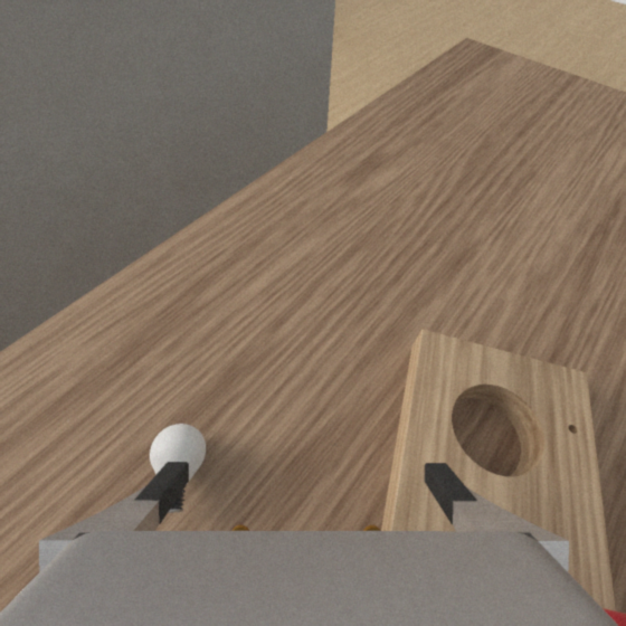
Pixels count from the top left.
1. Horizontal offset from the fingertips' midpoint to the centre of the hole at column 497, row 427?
0.10 m
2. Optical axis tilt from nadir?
32 degrees
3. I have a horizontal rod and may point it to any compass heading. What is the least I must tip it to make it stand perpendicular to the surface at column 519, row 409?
0 degrees
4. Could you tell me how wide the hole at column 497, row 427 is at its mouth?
0.05 m
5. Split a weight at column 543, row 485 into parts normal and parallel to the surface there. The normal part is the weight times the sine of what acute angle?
90 degrees
